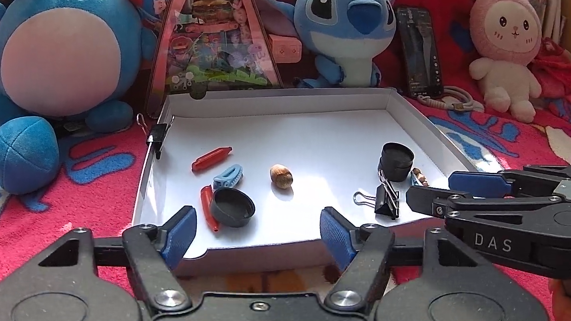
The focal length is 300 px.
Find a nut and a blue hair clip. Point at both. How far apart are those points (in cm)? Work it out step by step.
Nut: at (281, 175), depth ~ 25.3 cm
Blue hair clip: at (229, 175), depth ~ 25.9 cm
Offset in the image plane ~ 4.5 cm
Depth offset = 25.9 - 25.3 = 0.6 cm
Straight-line distance = sqrt(offset in the image plane**2 + depth offset**2) = sqrt(4.5**2 + 0.6**2) = 4.5 cm
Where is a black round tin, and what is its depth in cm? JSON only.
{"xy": [397, 160], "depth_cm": 26.4}
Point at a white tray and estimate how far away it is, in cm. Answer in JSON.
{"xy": [301, 123], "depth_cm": 35.6}
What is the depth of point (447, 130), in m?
0.357
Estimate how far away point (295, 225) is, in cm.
22.4
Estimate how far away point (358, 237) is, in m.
0.097
